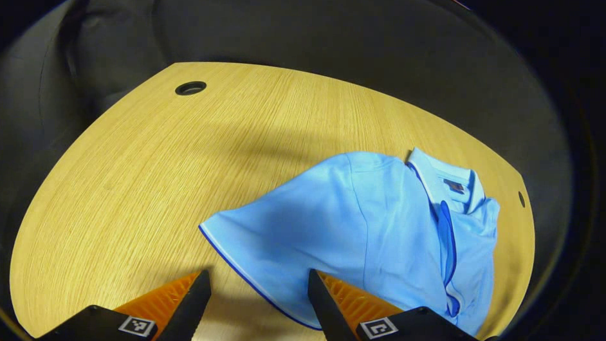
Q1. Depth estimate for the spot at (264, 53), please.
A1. 36.3 centimeters

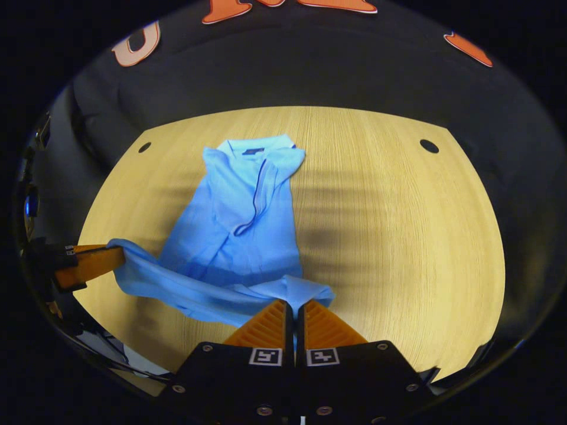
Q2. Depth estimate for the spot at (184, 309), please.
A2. 19.3 centimeters

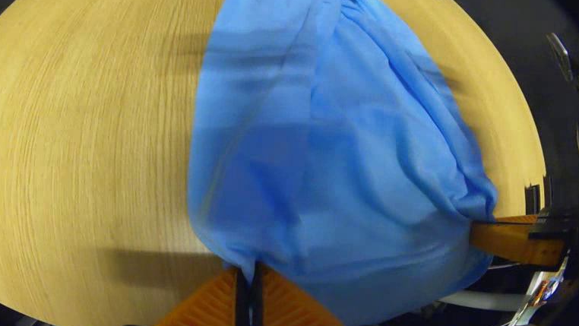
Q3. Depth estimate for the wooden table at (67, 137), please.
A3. 12.9 centimeters

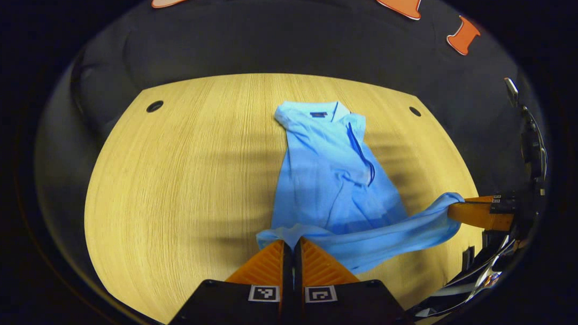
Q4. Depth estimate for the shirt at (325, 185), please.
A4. 27.6 centimeters

